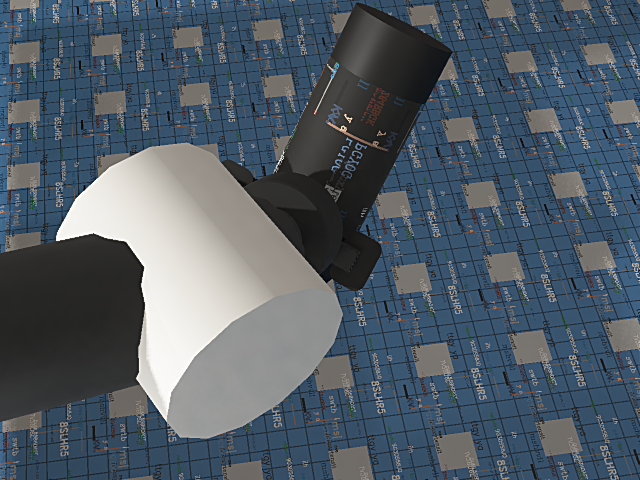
Which sits further from the lens, the point at <42, 71> or the point at <345, 353>?
Answer: the point at <42, 71>
I want to know how far the point at <359, 241> is from the camera. No need to be exact.
Answer: roughly 0.7 metres
Determine the distance from the point at <118, 30> to the point at <345, 353>. No need to be exact.
Answer: roughly 0.9 metres
quick check: the point at <384, 245> or the point at <164, 362> closer to cam?
Answer: the point at <164, 362>
Depth-wise, the point at <326, 94> or the point at <118, 30>: which comes first?
Answer: the point at <326, 94>
Any idea how far the point at <384, 245> is from the point at <42, 71>? No need to be exact.
Answer: roughly 0.8 metres
Length of the straight line joining the point at <326, 94> and the point at <359, 241>? No need to be exact.
Answer: roughly 0.1 metres
